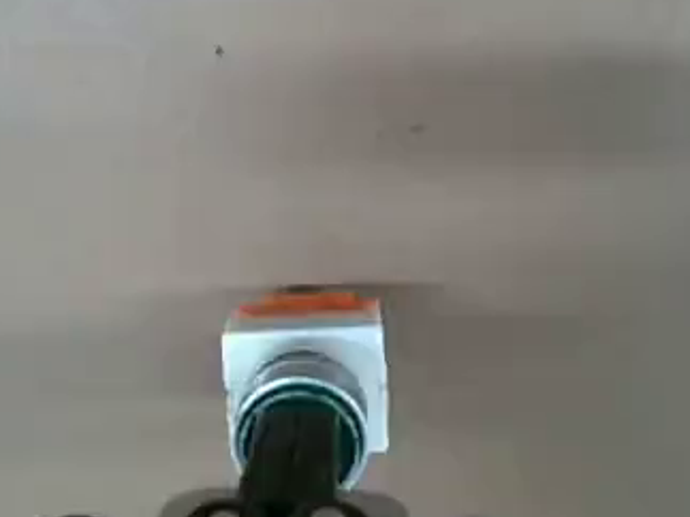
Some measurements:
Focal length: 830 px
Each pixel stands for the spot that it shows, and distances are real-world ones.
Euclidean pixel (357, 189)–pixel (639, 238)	80 mm.
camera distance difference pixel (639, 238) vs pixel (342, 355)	40 mm.
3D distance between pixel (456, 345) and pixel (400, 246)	33 mm.
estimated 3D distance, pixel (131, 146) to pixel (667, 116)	145 mm.
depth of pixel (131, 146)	222 mm.
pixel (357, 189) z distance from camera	226 mm.
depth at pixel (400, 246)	230 mm.
